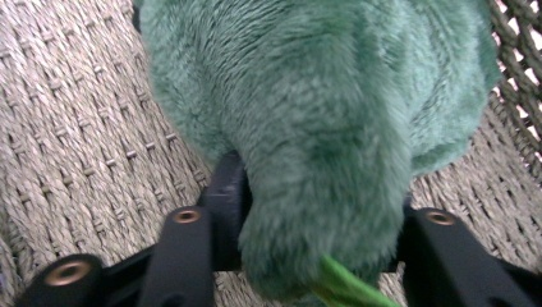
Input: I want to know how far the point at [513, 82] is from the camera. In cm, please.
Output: 14.3
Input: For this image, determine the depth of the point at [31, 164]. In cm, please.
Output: 13.5
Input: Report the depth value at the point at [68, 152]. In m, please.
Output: 0.138
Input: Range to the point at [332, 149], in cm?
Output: 7.1
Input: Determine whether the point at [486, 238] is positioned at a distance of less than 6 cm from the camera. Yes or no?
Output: No.
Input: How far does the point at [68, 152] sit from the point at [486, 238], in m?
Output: 0.221
